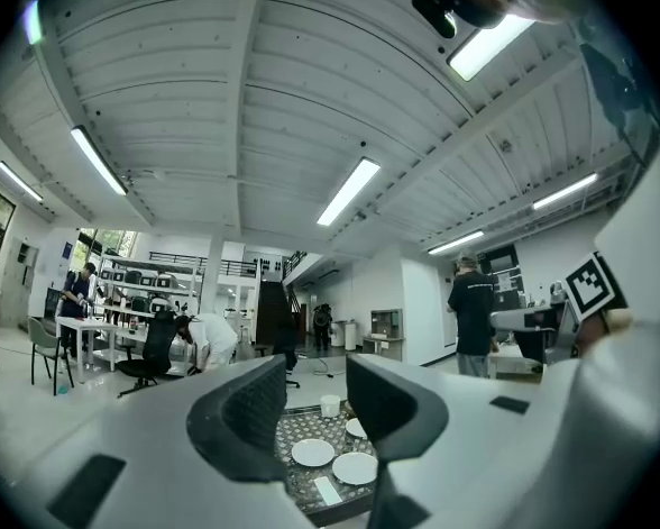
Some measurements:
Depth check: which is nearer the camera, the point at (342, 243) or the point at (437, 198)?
the point at (437, 198)
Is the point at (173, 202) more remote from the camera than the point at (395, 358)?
nope
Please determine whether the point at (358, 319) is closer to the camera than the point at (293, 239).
nope
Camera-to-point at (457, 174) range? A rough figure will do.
about 1.9 m
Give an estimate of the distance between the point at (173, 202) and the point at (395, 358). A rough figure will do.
about 5.1 m
